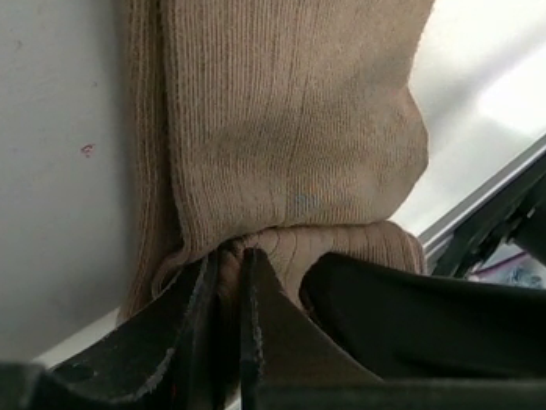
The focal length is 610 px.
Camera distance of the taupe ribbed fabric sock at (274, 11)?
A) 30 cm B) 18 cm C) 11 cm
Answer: C)
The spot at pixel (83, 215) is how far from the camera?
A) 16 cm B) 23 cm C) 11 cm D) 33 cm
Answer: C)
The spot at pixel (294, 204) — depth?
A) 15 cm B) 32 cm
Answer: A)
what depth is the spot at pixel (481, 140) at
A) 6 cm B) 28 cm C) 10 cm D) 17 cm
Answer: B)
